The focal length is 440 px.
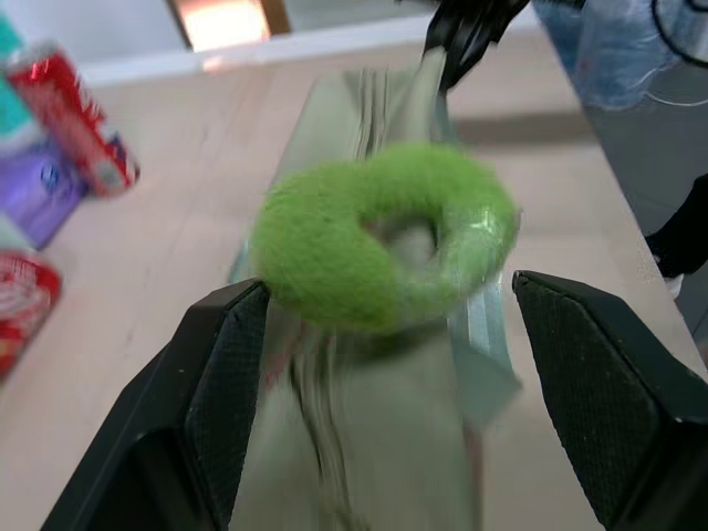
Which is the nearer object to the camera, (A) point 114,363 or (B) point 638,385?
(B) point 638,385

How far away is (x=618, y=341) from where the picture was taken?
0.07 m

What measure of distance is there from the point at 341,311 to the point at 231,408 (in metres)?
0.03

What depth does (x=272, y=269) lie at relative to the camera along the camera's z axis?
0.10 meters

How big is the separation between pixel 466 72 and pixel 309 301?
8.39 inches

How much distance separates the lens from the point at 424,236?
10.6 cm

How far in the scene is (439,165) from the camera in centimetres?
11.2

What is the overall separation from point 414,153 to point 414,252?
0.03 metres

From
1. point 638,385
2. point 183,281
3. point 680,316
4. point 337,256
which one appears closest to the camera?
point 638,385

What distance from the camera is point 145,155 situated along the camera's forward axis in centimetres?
50.1

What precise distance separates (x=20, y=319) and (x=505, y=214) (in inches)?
14.22

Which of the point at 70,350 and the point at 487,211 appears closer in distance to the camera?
the point at 487,211

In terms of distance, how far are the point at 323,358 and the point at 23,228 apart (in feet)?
1.32

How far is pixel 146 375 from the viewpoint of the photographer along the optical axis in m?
0.07

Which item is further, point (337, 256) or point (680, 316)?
point (680, 316)

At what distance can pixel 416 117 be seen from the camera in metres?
0.18

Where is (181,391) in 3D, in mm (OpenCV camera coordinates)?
(-24, 18, 61)

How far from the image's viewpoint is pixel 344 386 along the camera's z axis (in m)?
0.12

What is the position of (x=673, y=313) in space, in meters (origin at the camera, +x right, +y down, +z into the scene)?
(0.204, 0.031, 0.272)

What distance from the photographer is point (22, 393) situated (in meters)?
0.31

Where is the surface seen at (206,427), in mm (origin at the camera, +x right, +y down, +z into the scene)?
(-21, 24, 63)

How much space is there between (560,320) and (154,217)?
1.367 ft

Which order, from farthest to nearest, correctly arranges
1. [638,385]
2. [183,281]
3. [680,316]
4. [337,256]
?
[183,281]
[680,316]
[337,256]
[638,385]
